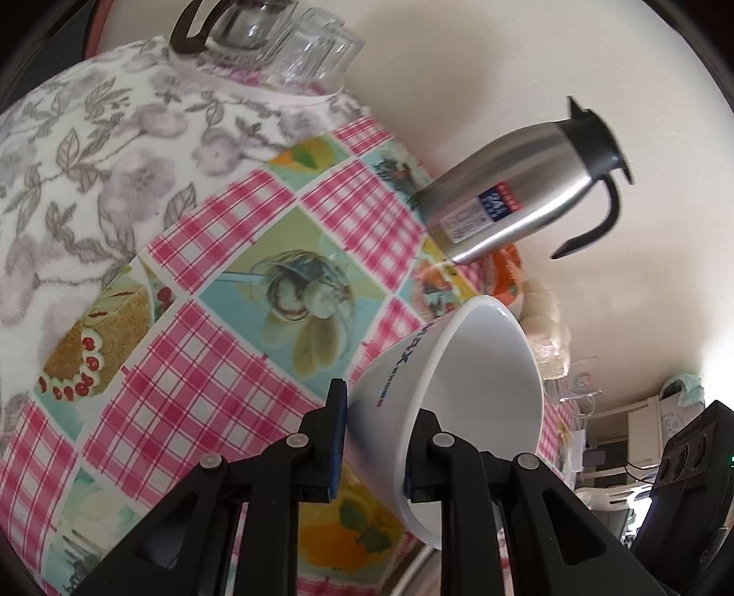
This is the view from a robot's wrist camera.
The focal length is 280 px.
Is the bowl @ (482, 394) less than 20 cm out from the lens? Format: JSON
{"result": true}

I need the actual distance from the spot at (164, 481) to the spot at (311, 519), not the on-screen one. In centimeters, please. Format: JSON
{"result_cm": 9.9}

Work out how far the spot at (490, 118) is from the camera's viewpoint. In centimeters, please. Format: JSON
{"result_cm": 32.5}

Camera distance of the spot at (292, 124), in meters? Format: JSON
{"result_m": 0.251}

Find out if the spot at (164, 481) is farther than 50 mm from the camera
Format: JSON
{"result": true}

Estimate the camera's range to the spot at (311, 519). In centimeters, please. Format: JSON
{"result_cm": 15.1}

